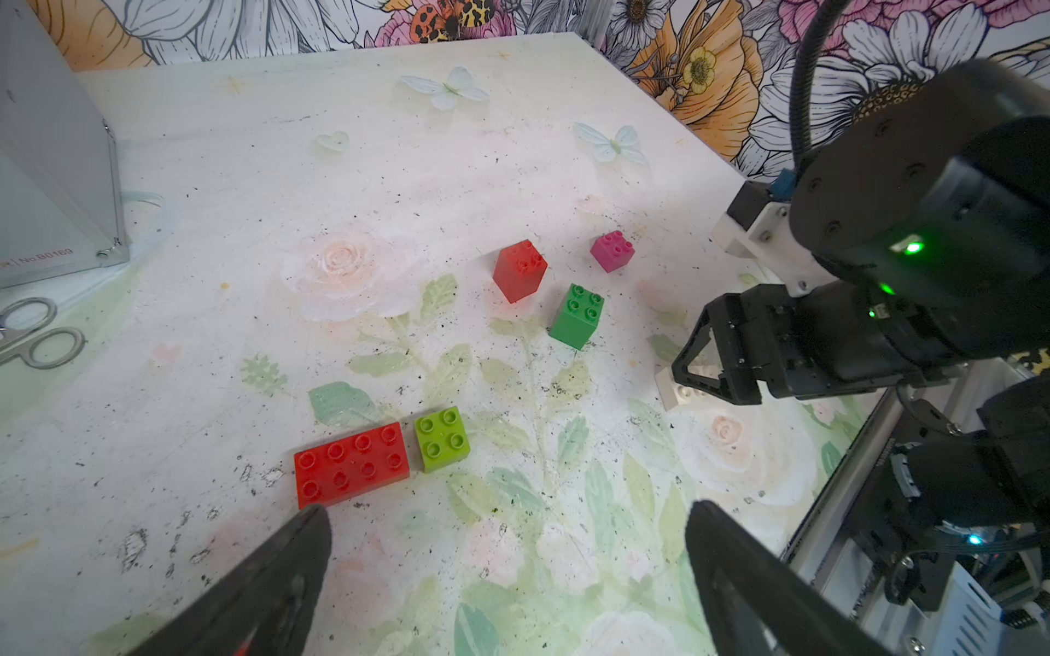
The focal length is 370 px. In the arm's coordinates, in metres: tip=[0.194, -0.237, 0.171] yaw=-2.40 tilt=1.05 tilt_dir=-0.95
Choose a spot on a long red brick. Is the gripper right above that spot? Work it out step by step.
Long red brick: pixel (353, 462)
Going straight down, the gripper lands at: (461, 552)
Gap right in the image ≈ -0.070 m
Gap up in the image ≈ 0.044 m
Image right, in the arm's axes = (cos(yaw), sin(yaw)) = (cos(-2.40), sin(-2.40)) = (-0.737, -0.675)
Image up, in the arm's axes = (-sin(yaw), cos(yaw)) = (0.675, -0.737)
Move = gap right × image right + gap up × image up = -0.070 × (-0.737, -0.675) + 0.044 × (0.675, -0.737) = (0.081, 0.015) m
Goal = tip + move = (0.194, -0.237) + (0.081, 0.015) = (0.275, -0.222) m
Distance to move = √(0.081² + 0.015²) = 0.082 m
Lined up (within 0.02 m)? 0.082 ≥ 0.02, so no
